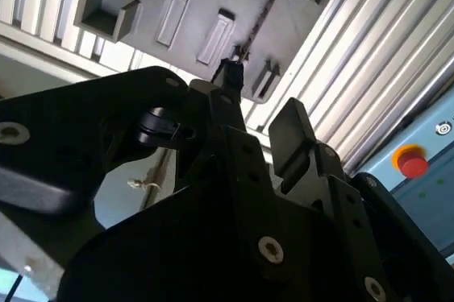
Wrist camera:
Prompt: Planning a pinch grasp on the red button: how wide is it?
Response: 2.8 centimeters.

